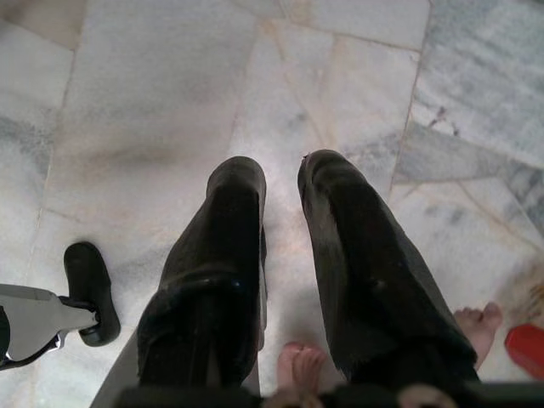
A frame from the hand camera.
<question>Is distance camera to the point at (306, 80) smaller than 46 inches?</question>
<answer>yes</answer>
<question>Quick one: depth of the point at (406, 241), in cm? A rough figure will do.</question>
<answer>9 centimetres</answer>
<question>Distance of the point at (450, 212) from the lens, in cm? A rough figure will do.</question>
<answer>68 centimetres</answer>
